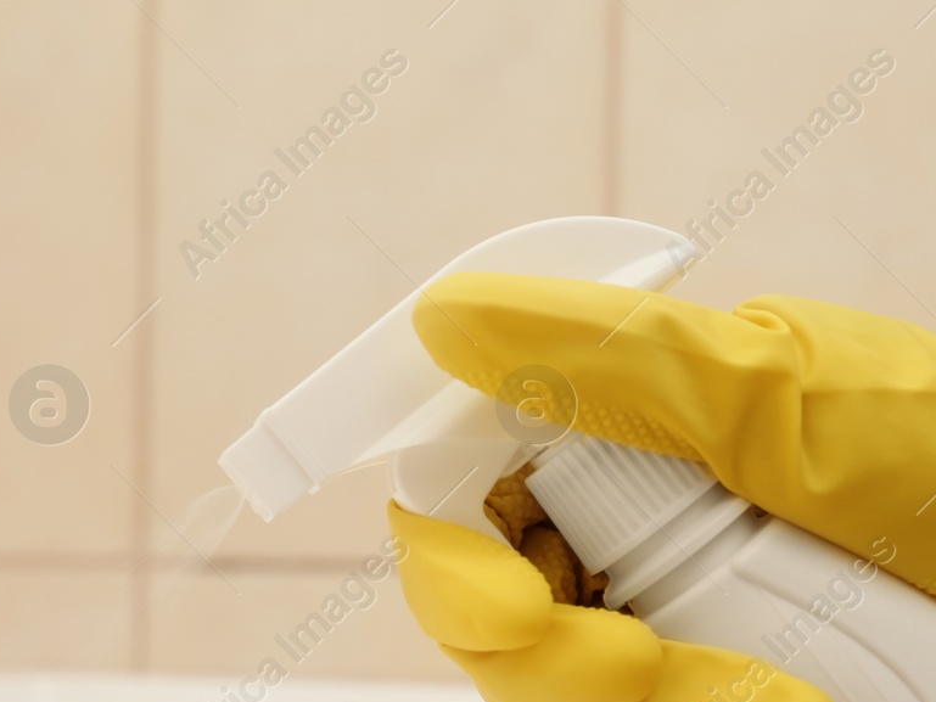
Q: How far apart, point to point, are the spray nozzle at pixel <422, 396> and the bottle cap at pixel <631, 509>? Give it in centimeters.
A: 4.4 cm.
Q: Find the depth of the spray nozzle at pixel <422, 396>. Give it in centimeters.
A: 49.4 cm.
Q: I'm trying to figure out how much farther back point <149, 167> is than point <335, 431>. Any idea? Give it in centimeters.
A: 48.1 cm.
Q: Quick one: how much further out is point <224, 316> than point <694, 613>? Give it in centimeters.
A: 47.4 cm.
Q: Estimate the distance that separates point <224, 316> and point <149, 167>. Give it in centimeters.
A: 6.5 cm.
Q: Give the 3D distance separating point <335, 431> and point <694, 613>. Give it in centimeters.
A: 7.5 cm.
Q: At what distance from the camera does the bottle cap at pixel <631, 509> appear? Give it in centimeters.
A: 48.7 cm.
